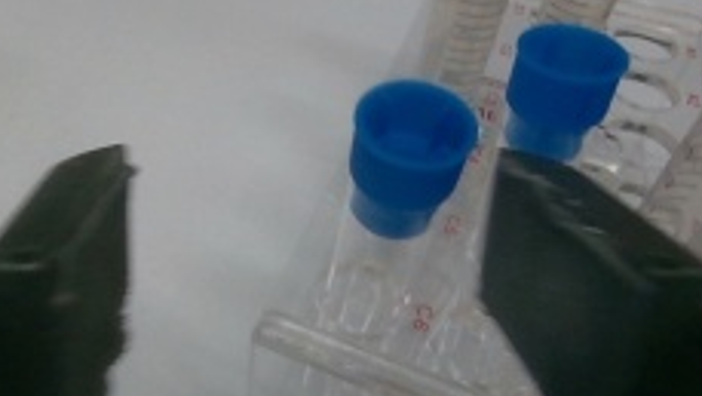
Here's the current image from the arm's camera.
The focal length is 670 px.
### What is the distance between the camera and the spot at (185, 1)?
Around 317 mm.

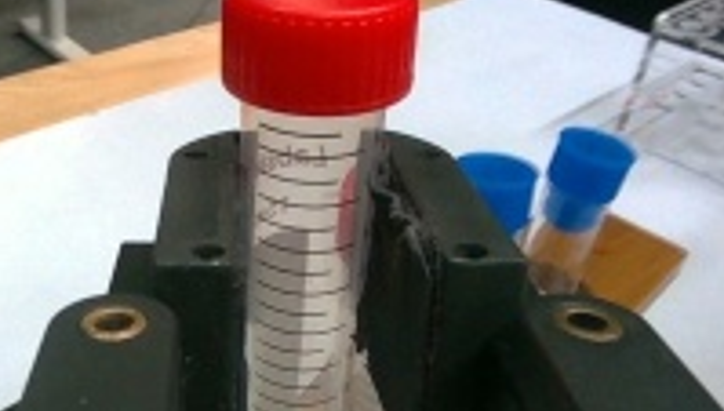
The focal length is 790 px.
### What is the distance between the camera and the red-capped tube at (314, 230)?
Around 82 mm.

